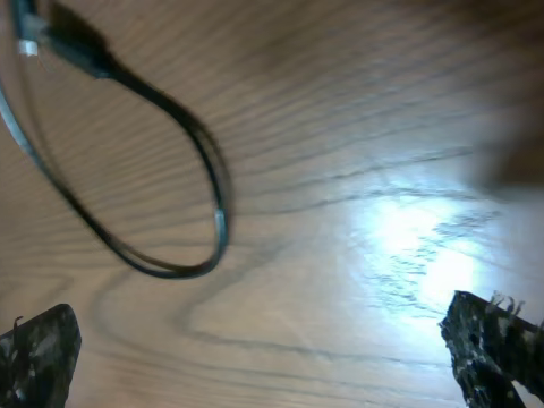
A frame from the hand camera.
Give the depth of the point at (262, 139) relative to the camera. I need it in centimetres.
Around 14.7cm
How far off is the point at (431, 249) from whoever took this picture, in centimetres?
Around 13.5cm
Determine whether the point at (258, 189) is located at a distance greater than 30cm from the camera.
No
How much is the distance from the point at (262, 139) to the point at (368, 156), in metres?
Around 0.042m
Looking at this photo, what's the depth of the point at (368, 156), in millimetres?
Around 131mm
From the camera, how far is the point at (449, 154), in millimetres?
Around 119mm
